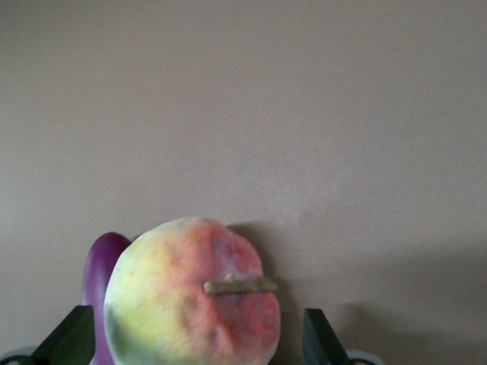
Listing the peach near (187, 345) and the eggplant near (109, 245) by position from left to right, someone accidentally reversed the order. Which ended up first, the peach near (187, 345) or the eggplant near (109, 245)?
Answer: the peach
Would a gripper starting at the left edge of the image have more or less risk of hitting the eggplant near (109, 245) than one at the right edge?
Answer: more
If you pan a magnifier upward starting at the photo's bottom edge, which of the eggplant near (109, 245) or the peach near (187, 345) does it pass over first?
Answer: the peach
Sliding a ruler held flat across the picture from its bottom edge upward, which of the eggplant near (109, 245) or the peach near (187, 345) does the ruler reach first?
Answer: the peach
A gripper starting at the camera moves straight at a fixed speed. Which of the peach near (187, 345) or the eggplant near (109, 245) takes more time to reach?
Answer: the eggplant
